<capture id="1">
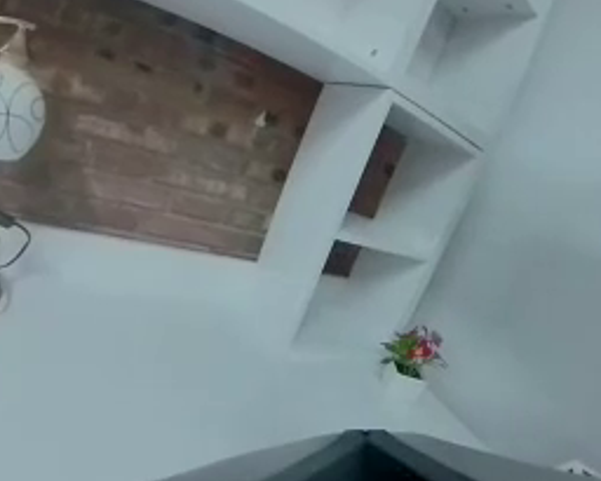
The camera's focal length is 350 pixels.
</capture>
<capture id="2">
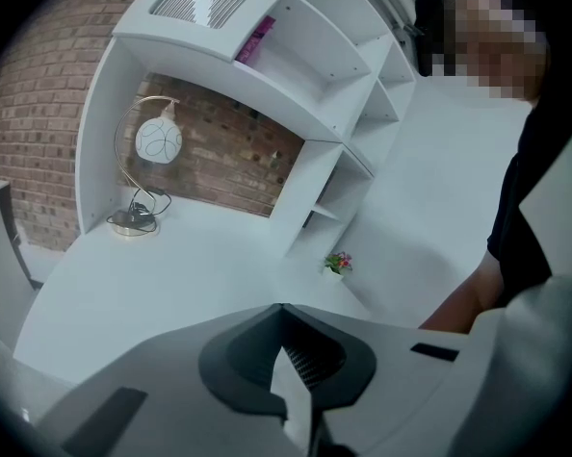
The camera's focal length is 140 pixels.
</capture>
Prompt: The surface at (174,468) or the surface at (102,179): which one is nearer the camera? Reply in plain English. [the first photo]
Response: The closer one is the surface at (174,468).

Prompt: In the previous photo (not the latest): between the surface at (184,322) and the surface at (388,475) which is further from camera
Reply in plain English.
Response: The surface at (184,322) sits farther back.

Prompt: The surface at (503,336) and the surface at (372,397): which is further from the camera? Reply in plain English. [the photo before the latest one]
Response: the surface at (503,336)

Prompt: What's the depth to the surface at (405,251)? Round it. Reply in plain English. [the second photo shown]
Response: About 0.62 m.

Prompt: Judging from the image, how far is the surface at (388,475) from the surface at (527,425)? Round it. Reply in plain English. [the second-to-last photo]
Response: roughly 0.82 m

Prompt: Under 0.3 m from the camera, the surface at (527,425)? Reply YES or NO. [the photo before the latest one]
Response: NO

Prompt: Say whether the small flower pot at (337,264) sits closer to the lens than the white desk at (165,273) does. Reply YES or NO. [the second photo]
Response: NO

